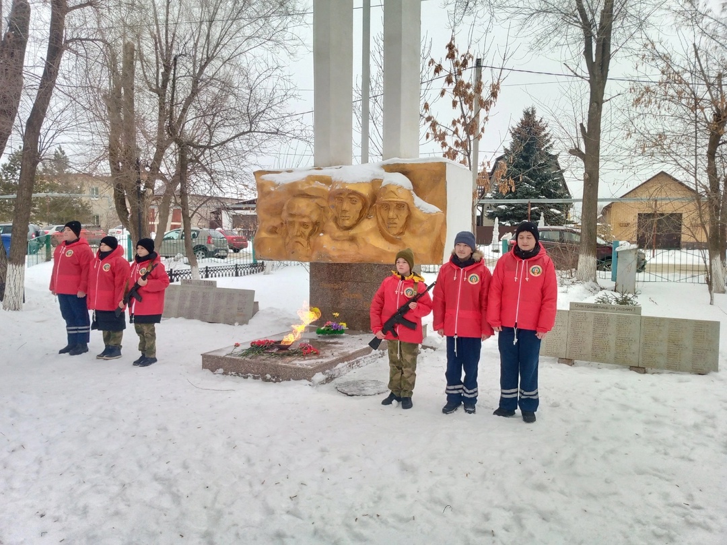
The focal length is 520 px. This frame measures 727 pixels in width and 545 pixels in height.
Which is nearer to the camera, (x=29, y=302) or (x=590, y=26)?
(x=29, y=302)

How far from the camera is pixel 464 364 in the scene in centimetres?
489

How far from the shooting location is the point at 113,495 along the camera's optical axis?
11.3 feet

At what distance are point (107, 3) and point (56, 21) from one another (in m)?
0.96

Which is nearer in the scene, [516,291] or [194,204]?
[516,291]

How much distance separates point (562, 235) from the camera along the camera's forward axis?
17297 mm

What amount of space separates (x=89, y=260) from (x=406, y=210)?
4.42 m

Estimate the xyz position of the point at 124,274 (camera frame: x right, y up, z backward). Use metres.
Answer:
(-3.24, -0.03, -7.08)

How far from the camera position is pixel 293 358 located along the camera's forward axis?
6199mm

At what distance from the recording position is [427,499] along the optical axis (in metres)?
3.32

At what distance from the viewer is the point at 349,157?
830cm

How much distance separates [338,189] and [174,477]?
4.61m

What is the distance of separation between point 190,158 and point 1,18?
13.1 feet

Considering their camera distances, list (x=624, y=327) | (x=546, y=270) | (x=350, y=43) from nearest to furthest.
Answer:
(x=546, y=270), (x=624, y=327), (x=350, y=43)

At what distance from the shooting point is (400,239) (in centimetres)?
704

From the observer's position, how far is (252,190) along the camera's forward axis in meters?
13.7

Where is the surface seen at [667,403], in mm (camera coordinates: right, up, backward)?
(2959, -1275, -5090)

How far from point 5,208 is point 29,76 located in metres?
25.1

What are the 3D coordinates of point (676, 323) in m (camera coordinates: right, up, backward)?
(3.79, -0.62, -6.32)

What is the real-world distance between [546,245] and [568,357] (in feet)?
33.8

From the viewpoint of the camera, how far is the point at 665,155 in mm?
10906

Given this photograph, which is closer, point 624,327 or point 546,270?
point 546,270

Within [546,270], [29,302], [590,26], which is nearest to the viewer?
[546,270]
